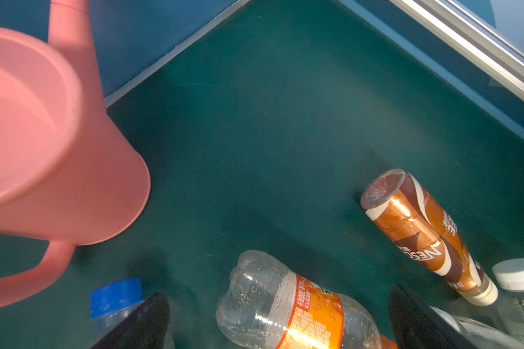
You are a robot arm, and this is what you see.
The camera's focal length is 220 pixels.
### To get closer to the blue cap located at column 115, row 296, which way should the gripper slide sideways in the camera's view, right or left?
left

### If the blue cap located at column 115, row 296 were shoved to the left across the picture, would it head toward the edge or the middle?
the edge

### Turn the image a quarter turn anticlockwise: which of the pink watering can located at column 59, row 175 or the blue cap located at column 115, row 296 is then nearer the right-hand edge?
the blue cap

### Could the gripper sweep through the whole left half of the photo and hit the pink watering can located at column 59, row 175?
yes

